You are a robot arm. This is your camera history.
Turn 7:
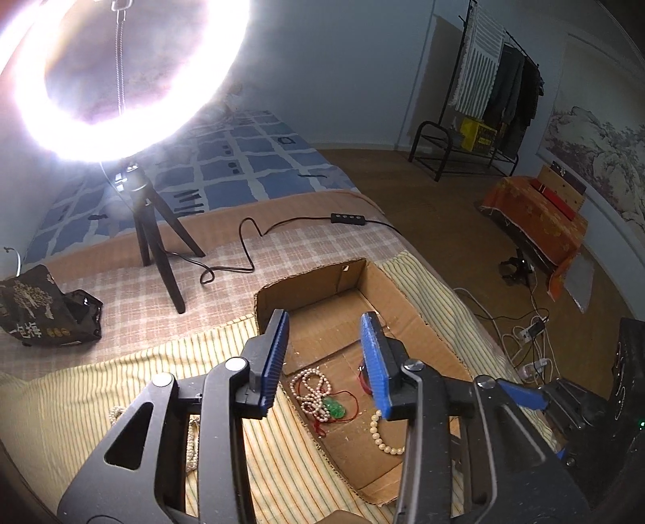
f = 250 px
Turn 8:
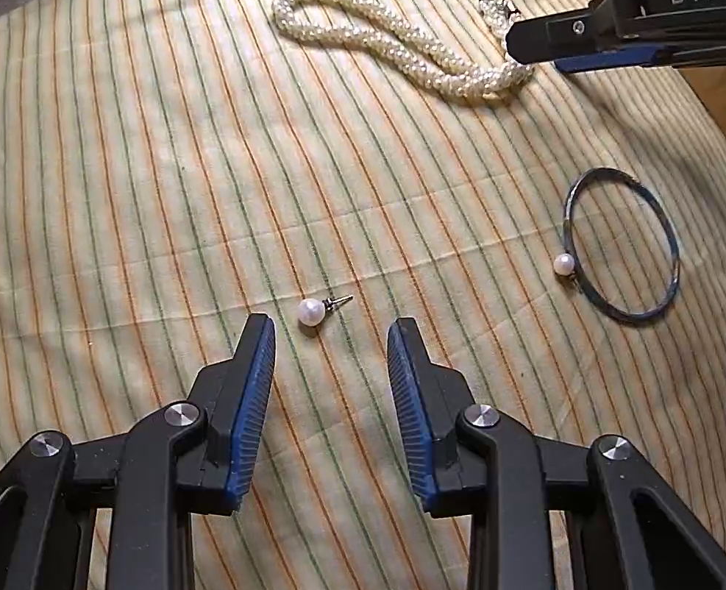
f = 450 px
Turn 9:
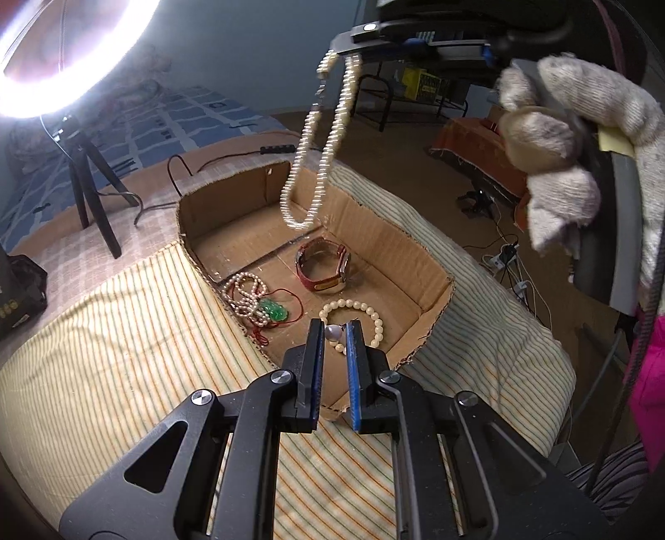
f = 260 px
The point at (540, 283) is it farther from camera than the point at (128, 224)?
Yes.

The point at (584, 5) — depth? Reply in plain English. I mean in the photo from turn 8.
I'd say 21.8 centimetres.

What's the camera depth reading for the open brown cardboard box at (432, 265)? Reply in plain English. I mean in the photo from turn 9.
Roughly 23.8 centimetres from the viewpoint.

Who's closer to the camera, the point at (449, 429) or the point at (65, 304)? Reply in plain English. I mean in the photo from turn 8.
The point at (449, 429) is in front.

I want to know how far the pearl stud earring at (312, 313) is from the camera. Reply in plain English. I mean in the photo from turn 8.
14.4 centimetres or so.

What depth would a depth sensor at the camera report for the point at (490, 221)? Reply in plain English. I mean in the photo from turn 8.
Its depth is about 16.6 centimetres.

